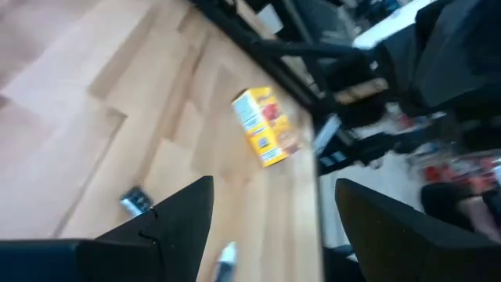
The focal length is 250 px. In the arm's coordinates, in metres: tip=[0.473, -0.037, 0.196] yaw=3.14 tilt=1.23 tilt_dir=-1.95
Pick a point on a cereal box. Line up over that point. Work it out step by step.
Cereal box: at (270, 132)
Where the gripper would land: (108, 267)
Gap right in the image ≈ 0.145 m
Gap up in the image ≈ 0.207 m
Image right, in the arm's axes = (cos(yaw), sin(yaw)) = (cos(3.14), sin(3.14)) = (-1.000, 0.002)
Image up, in the arm's axes = (-sin(yaw), cos(yaw)) = (-0.002, -1.000)
Move = gap right · image right + gap up · image up = 0.145 · (-1.000, 0.002) + 0.207 · (-0.002, -1.000) = (-0.145, -0.207) m
Goal = tip + move = (0.473, -0.037) + (-0.145, -0.207) = (0.328, -0.244) m
Distance to move = √((-0.145)² + (-0.207)²) = 0.253 m
Lined up before the move (within 0.02 m)? 0.253 ≥ 0.02, so no
